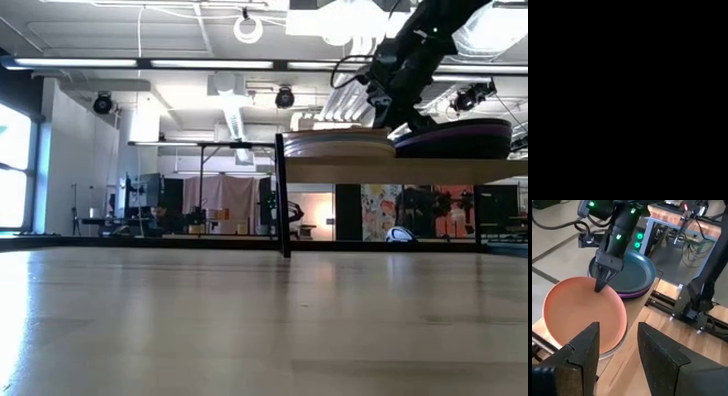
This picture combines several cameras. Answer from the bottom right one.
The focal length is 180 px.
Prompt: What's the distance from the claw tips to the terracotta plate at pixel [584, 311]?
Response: Roughly 13.0 inches.

